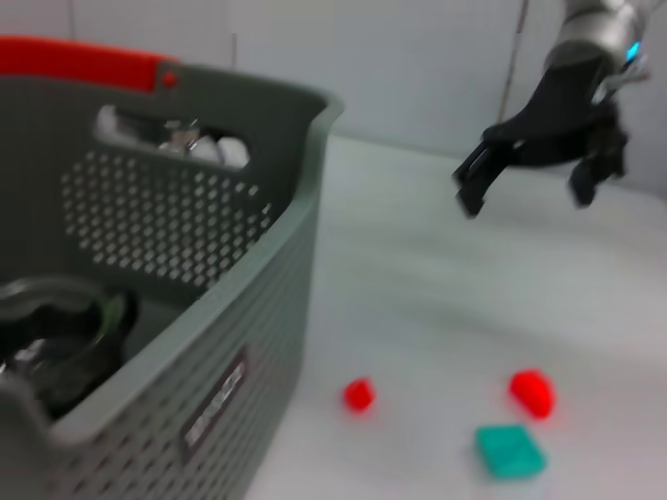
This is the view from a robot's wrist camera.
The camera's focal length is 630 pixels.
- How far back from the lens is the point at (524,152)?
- Approximately 411 millimeters.
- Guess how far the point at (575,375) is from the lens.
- Approximately 472 millimeters.
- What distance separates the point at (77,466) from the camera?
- Approximately 178 millimeters.
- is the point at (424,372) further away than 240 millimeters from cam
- Yes.
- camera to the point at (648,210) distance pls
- Approximately 782 millimeters.
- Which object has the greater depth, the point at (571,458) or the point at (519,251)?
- The point at (519,251).
